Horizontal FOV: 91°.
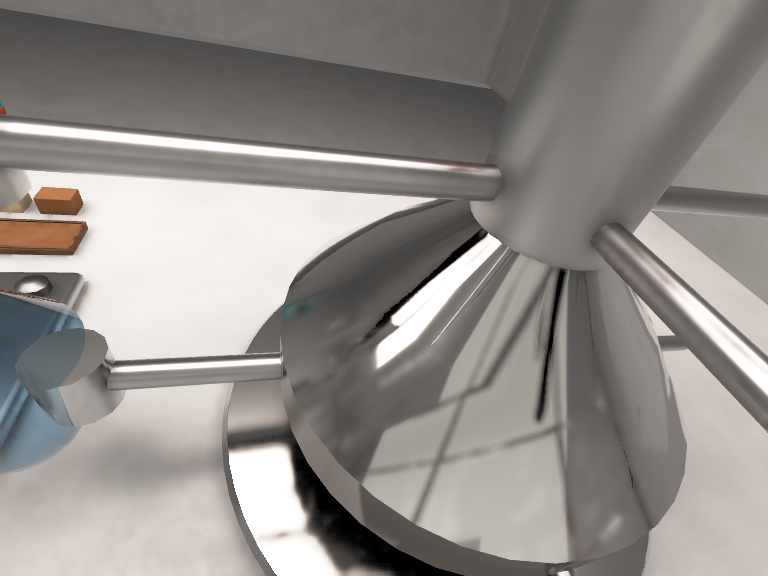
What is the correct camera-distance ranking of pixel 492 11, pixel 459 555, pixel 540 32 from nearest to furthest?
1. pixel 540 32
2. pixel 459 555
3. pixel 492 11

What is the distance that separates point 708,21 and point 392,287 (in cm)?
36.9

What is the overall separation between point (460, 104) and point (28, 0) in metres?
6.044

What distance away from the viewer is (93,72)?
3937 millimetres

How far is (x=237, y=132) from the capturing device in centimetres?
357.2

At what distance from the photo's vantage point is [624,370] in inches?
17.82

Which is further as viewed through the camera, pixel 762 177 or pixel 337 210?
pixel 762 177

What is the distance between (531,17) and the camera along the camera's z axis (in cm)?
578.9

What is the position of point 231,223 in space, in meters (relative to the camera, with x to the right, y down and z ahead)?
(-0.479, -0.203, 1.187)

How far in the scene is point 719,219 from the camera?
335.4cm

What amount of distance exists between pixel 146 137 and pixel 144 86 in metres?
4.688

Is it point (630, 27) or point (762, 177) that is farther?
point (762, 177)

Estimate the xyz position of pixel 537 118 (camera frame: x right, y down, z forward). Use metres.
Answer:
(0.153, -0.169, 0.377)

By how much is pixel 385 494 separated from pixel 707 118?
0.485 m

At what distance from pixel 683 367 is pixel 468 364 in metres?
1.047

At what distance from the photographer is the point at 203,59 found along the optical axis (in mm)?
4923

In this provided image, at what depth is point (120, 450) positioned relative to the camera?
66.4 cm

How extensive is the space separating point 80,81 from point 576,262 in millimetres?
5007

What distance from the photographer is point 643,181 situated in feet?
1.206

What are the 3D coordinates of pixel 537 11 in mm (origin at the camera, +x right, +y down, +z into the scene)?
(2298, -4140, 5657)

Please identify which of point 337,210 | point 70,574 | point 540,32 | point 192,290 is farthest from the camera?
point 337,210

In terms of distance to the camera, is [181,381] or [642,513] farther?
[181,381]

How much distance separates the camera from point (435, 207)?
56.2cm
